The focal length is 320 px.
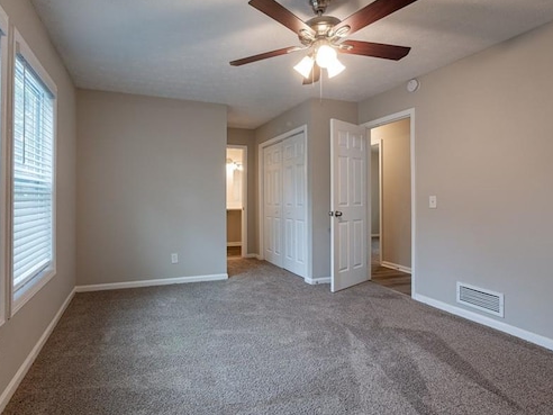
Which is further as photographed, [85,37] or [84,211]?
[84,211]

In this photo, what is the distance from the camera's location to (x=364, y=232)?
4247 mm

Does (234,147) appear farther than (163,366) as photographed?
Yes

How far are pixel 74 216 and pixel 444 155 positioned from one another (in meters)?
3.96

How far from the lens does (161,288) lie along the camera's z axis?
373cm

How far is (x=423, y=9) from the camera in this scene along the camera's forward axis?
2.32 m

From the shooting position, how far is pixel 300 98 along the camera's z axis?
4178 mm

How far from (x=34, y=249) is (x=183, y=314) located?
4.47 ft

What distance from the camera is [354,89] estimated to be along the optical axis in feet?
12.8

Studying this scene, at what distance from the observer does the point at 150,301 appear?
127 inches

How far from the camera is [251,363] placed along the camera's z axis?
81.1 inches

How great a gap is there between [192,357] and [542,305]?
261 cm

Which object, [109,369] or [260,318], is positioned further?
[260,318]

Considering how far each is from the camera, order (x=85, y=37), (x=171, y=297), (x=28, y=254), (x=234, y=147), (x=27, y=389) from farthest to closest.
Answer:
(x=234, y=147) → (x=171, y=297) → (x=85, y=37) → (x=28, y=254) → (x=27, y=389)

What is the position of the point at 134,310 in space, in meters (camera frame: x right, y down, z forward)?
(-1.38, 1.00, 2.95)

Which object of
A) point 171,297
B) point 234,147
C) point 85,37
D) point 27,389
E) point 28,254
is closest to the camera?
point 27,389

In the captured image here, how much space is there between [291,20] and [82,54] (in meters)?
2.02

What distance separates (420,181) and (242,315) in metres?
2.31

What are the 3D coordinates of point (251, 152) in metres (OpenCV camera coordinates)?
(-0.49, -1.00, 5.83)

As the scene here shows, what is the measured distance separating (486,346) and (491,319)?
1.71 feet

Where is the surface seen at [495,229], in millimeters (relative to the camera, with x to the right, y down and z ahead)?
(1839, 196, 2886)

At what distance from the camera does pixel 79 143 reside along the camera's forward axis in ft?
11.6

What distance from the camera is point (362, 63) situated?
3.16 meters
